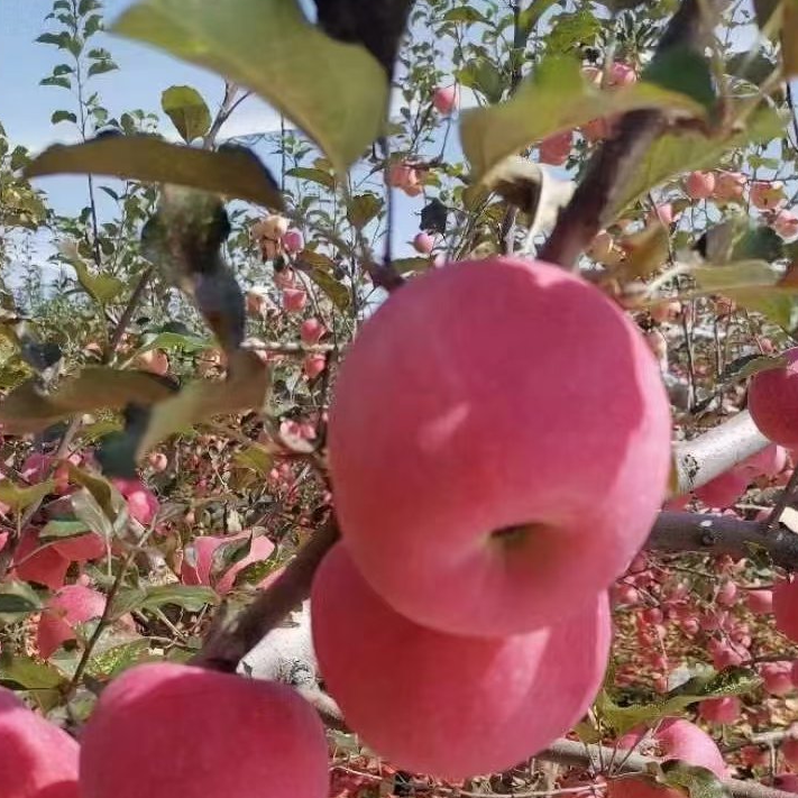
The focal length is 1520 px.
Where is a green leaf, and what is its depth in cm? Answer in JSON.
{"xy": [163, 165], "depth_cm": 46.7}
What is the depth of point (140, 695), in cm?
51.0
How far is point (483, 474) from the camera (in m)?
0.429
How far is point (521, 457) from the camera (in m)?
0.429
